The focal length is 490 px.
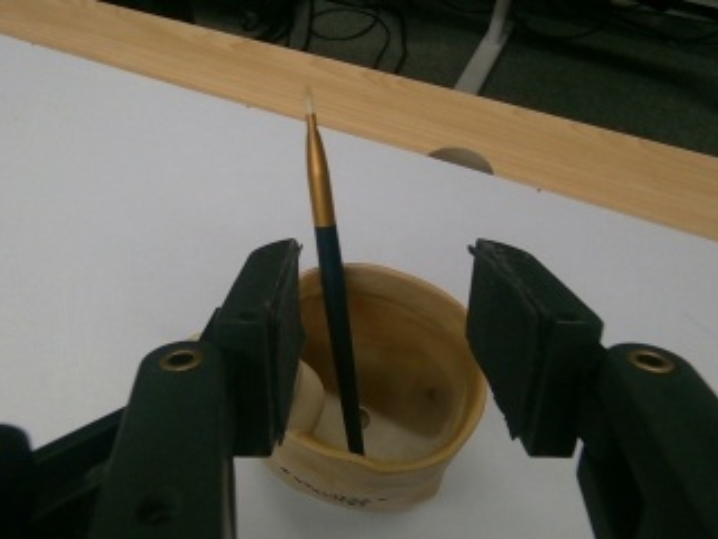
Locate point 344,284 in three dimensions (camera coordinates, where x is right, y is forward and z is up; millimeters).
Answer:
(-5, 164, -5)

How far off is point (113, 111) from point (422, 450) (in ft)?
0.991

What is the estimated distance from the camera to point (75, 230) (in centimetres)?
27.8

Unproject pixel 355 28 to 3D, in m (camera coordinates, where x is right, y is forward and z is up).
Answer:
(-0.012, 1.629, 0.809)

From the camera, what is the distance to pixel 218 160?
1.014 ft

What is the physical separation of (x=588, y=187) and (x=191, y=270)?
0.849 ft

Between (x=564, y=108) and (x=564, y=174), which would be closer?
(x=564, y=174)

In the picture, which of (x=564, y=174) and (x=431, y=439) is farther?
(x=564, y=174)

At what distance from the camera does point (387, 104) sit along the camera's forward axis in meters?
0.372

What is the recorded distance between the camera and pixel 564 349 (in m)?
0.075

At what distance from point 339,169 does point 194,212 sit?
92 millimetres

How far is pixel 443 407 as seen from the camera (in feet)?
0.637

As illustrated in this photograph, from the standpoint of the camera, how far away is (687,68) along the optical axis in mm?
1535

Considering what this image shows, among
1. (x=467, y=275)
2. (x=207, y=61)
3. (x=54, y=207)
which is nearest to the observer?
(x=467, y=275)

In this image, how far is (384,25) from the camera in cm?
163.7

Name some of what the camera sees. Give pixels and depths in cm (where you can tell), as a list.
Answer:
- cup (400,450)
- brush (328,270): 16.0 cm

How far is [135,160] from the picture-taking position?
309 millimetres

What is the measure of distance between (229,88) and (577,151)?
264 mm
